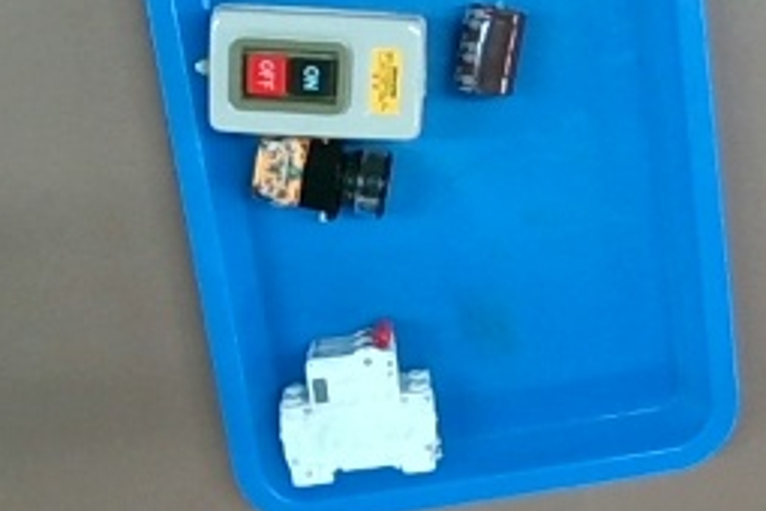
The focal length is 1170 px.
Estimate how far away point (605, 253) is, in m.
0.614
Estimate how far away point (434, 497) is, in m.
0.604
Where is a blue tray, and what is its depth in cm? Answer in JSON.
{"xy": [542, 257], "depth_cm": 61.3}
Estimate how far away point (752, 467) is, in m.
0.644
